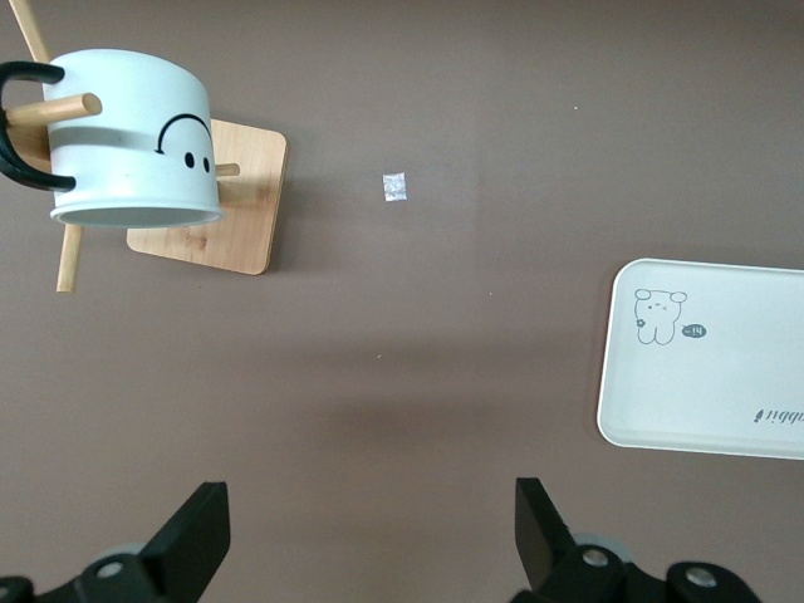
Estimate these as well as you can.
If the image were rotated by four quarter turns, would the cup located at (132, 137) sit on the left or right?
left
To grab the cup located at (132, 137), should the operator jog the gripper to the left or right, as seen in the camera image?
left
